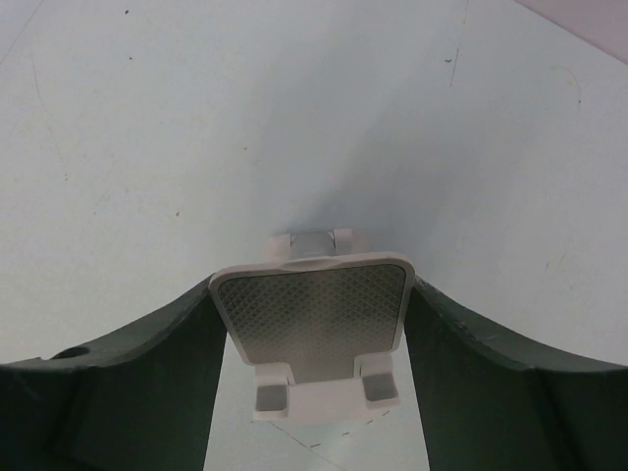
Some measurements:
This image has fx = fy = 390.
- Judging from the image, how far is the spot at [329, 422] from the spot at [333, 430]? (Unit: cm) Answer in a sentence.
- The estimated distance from the spot at [333, 430] to the spot at [329, 422] is 0.5 cm.
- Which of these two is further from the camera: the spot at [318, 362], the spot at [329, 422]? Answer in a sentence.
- Depth comparison of the spot at [318, 362] and the spot at [329, 422]: the farther is the spot at [329, 422].
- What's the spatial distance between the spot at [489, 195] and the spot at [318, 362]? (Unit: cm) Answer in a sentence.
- Measured in 3D, the distance from the spot at [489, 195] to the spot at [318, 362] is 15.3 cm.
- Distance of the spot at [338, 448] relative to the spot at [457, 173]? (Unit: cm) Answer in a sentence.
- The vector from the spot at [457, 173] to the spot at [338, 448] has a length of 18.0 cm.
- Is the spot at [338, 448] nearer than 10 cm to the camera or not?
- No.
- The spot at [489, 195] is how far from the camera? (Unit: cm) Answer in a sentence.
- The depth of the spot at [489, 195] is 23.5 cm.
